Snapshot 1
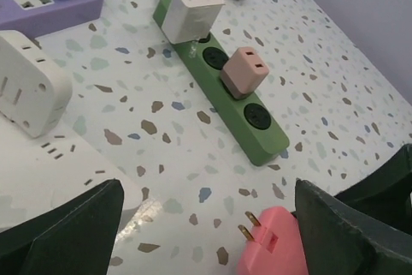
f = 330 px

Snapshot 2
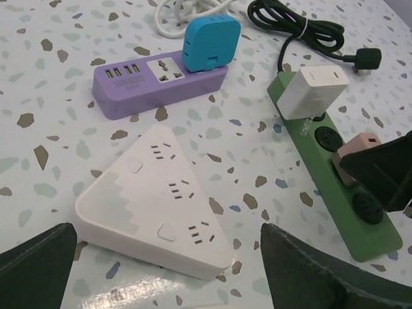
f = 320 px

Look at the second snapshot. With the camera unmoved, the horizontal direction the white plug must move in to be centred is left.
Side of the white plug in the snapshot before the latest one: left.
